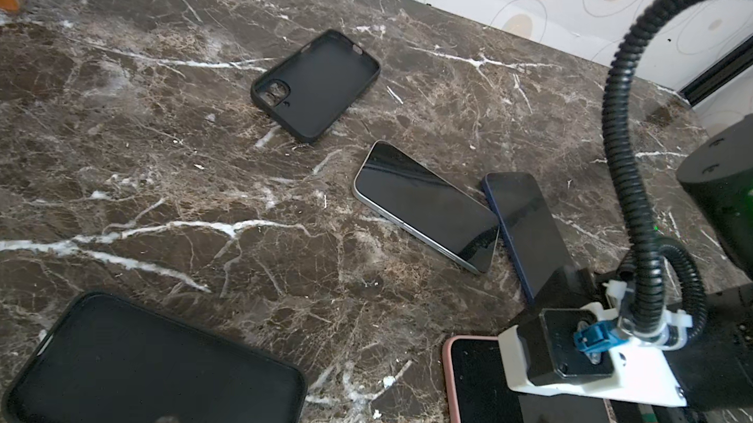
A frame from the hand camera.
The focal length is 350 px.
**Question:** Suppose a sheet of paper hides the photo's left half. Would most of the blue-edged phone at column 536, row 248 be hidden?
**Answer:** no

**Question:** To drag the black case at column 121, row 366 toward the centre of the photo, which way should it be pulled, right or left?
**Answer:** right

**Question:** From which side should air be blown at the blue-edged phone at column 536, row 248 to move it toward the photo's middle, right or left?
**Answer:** right

